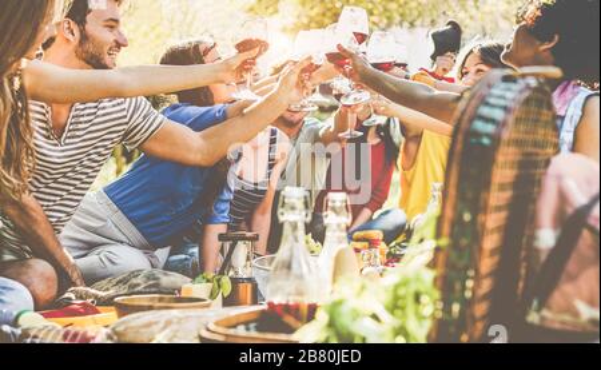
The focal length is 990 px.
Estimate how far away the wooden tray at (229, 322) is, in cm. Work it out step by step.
Edge pixels: (198, 334), (292, 334)
True size ≈ 17.8 cm
Size in pixels = 292 - 198 = 94 px
Depth = focal length · true size / size in pixels = 990 · 17.8 / 94 = 187.5 cm
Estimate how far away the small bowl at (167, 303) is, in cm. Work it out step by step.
Edge pixels: (114, 308), (206, 298)
True size ≈ 22.4 cm
Size in pixels = √((206 - 114)² + (308 - 298)²) = 93 px
Depth = focal length · true size / size in pixels = 990 · 22.4 / 93 = 238.5 cm
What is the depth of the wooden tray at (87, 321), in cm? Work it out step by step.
Edge pixels: (47, 318), (117, 316)
True size ≈ 20.0 cm
Size in pixels = √((117 - 47)² + (318 - 316)²) = 70 px
Depth = focal length · true size / size in pixels = 990 · 20.0 / 70 = 282.9 cm
